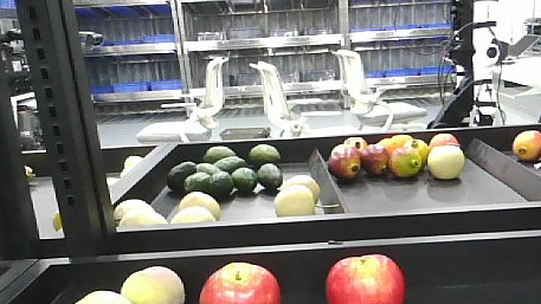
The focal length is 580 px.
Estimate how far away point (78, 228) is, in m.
0.828
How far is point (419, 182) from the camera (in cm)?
134.2
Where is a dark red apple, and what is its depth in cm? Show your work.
Pixel: (364, 285)
Opposite edges: (327, 292), (404, 292)
Apparent span = 404 − 327 = 77 px
Actual span ≈ 9.4 cm
Distance = focal length × actual span / apparent span = 580 × 9.4 / 77 = 70.8 cm
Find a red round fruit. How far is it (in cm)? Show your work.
Pixel: (239, 297)
Opposite edges: (199, 302), (279, 302)
Apparent span = 279 − 199 = 80 px
Actual span ≈ 9.5 cm
Distance = focal length × actual span / apparent span = 580 × 9.5 / 80 = 68.9 cm
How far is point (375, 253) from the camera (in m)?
0.811
